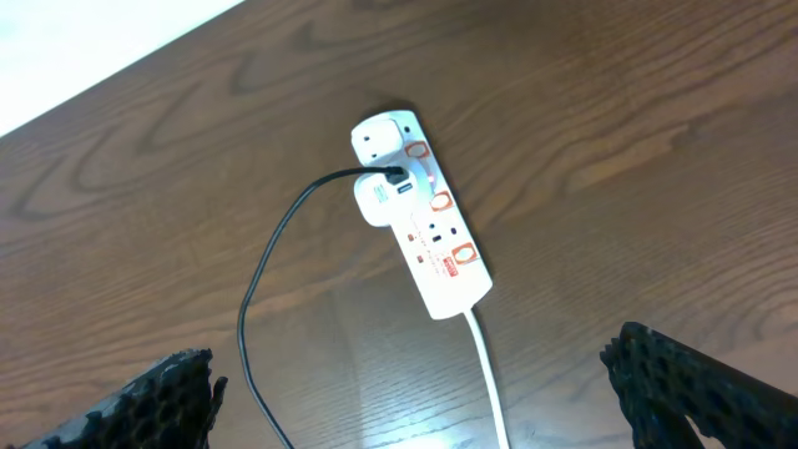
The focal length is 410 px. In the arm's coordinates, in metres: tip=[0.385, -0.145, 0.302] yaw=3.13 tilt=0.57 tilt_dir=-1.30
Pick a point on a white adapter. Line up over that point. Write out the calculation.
White adapter: at (405, 201)
Spot straight below the gripper: (451, 296)
Gap right in the picture ≈ -0.038 m
Gap up in the picture ≈ 0.086 m
Picture right, in the arm's axes = (cos(yaw), sin(yaw)) = (cos(3.13), sin(3.13)) = (-1.000, 0.012)
Picture up, in the arm's axes = (-sin(yaw), cos(yaw)) = (-0.012, -1.000)
Move = gap right × picture right + gap up × picture up = -0.038 × (-1.000, 0.012) + 0.086 × (-0.012, -1.000) = (0.037, -0.086) m
New position = tip + move = (0.385, -0.145) + (0.037, -0.086) = (0.422, -0.231) m
Length of the move = √(0.037² + (-0.086)²) = 0.094 m
Already lined up (within 0.02 m)? 0.094 ≥ 0.02, so no
